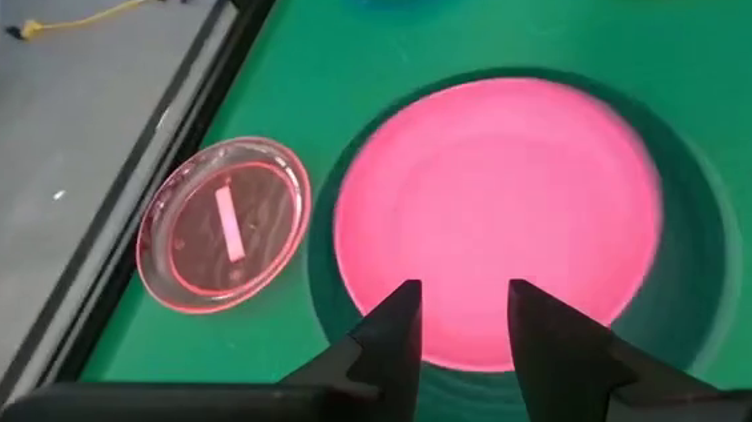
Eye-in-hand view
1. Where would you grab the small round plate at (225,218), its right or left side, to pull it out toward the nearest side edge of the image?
left
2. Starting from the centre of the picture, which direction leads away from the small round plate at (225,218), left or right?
right
